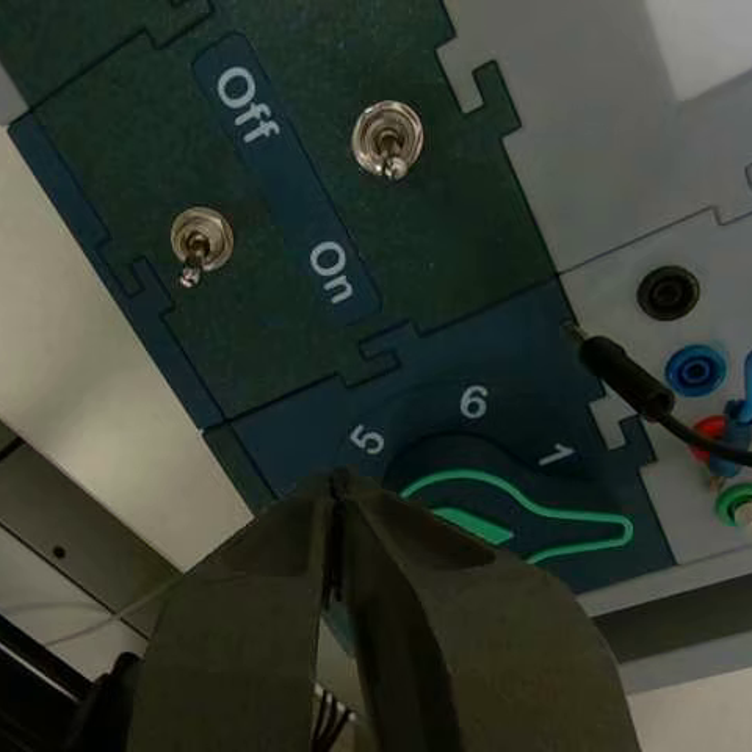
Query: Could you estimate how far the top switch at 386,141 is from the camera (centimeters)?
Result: I'd estimate 16.0 centimeters.
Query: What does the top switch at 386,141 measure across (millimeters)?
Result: Something like 17 millimeters.
